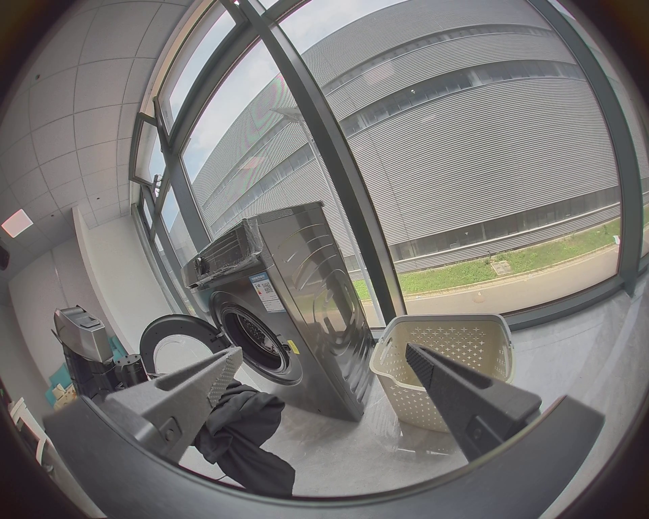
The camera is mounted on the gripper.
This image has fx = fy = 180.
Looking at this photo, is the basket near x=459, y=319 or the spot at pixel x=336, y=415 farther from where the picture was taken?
The spot at pixel x=336, y=415.
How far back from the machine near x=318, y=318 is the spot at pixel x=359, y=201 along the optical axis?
0.108 m.
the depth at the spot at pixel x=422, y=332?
0.500 m.
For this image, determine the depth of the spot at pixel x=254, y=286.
0.413 m.
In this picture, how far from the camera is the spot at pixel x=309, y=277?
0.476 m.
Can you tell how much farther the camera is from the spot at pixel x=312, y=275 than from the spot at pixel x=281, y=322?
0.071 m.
